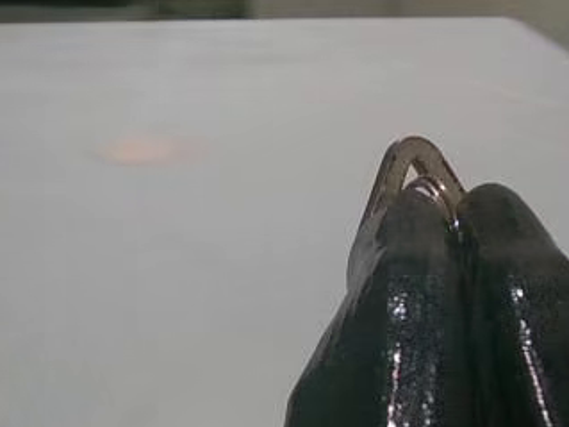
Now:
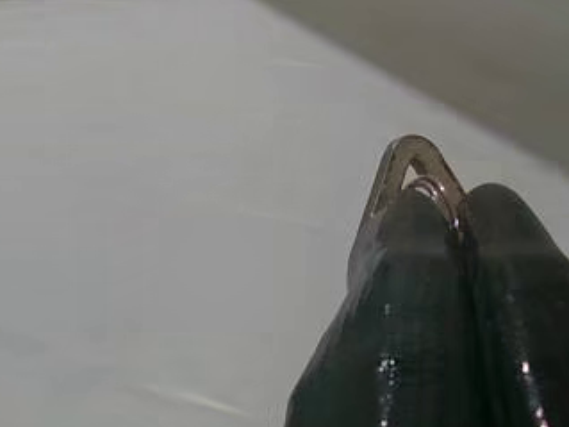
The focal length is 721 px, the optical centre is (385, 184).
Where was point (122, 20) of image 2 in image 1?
[411, 47]
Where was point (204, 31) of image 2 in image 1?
[492, 67]
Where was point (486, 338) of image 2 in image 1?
on the gripper
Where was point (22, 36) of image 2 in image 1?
[316, 53]
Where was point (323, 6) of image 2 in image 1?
out of view
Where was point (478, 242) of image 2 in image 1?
on the gripper
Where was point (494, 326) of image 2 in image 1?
on the gripper
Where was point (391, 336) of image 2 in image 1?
on the gripper
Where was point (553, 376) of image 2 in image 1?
on the gripper
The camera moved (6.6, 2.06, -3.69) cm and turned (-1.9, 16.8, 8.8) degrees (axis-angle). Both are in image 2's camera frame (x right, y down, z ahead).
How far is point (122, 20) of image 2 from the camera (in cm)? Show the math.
Match in image 1: (411, 47)
Lens distortion: small
Without the rotation = (411, 47) rotated by (1.9, -16.8, -8.8) degrees = (171, 31)
Disparity in x = 171 − 122 = 49 px
Pixels from centre = 171 − 385 = -214 px
Depth = (focal length × move right − pixels from centre × move ahead) ÷ disparity = (721 × 6.6 − (-214) × (-3.69)) ÷ 49 = (4758.6 − 789.66) ÷ 49 = 3968.94 ÷ 49 = 81.0 cm
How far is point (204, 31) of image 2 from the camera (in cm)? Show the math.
Match in image 1: (492, 67)
Lens distortion: small
Without the rotation = (492, 67) rotated by (1.9, -16.8, -8.8) degrees = (259, 43)
Disparity in x = 259 − 204 = 55 px
Pixels from centre = 259 − 385 = -126 px
Depth = (focal length × move right − pixels from centre × move ahead) ÷ disparity = (721 × 6.6 − (-126) × (-3.69)) ÷ 55 = (4758.6 − 464.94) ÷ 55 = 4293.66 ÷ 55 = 78.1 cm
